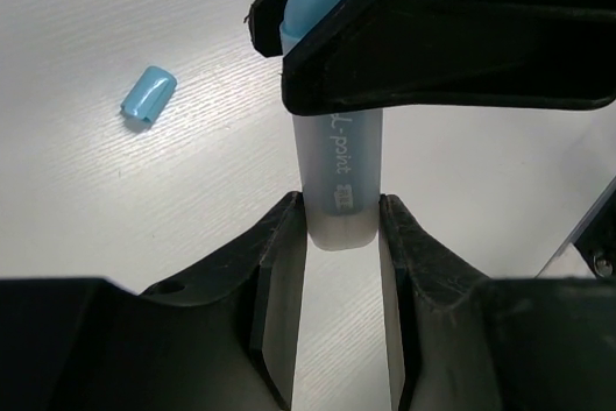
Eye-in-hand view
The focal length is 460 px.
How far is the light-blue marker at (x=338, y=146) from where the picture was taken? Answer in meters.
Roughly 0.108 meters.
